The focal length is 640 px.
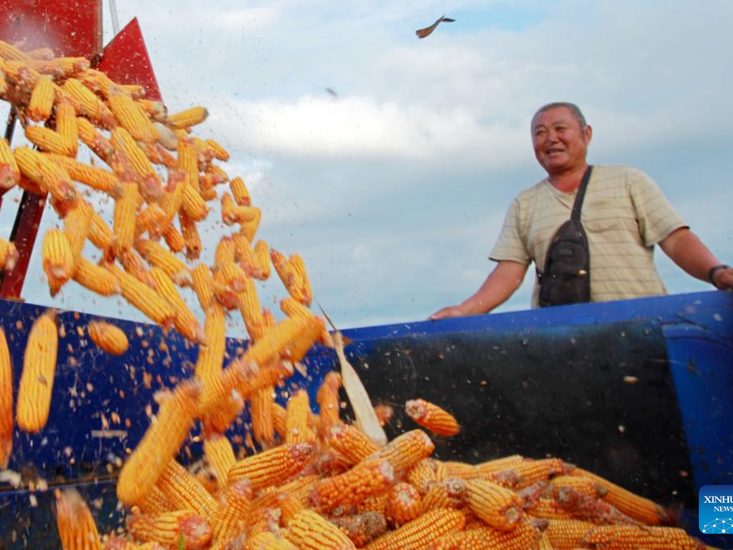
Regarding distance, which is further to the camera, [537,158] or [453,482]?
[537,158]

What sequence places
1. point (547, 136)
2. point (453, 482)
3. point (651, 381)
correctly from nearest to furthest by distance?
point (453, 482)
point (651, 381)
point (547, 136)

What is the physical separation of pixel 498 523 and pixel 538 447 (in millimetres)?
686

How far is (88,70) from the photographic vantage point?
10.6ft

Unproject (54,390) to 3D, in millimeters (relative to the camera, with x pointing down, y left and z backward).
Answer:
(388, 1042, -2105)

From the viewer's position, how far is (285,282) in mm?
2806

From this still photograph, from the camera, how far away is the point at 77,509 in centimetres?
191

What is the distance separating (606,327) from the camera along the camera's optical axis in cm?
244

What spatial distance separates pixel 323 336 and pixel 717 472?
1552 millimetres

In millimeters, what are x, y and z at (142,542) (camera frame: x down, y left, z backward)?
(808, 677, -1908)

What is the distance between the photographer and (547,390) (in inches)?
98.5

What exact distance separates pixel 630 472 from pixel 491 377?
61 centimetres

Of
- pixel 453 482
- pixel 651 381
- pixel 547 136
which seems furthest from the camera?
pixel 547 136

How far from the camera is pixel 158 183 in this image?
2.72 m

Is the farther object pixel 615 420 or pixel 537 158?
pixel 537 158

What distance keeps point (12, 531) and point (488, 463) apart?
165 centimetres

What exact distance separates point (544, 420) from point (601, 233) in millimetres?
1171

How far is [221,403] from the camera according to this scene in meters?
2.25

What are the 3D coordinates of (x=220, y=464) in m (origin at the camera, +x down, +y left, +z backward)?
(0.66, 0.51, -2.22)

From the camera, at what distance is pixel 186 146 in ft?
10.4

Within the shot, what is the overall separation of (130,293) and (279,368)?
62 cm

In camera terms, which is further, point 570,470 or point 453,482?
point 570,470

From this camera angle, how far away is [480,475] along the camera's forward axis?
7.61 ft
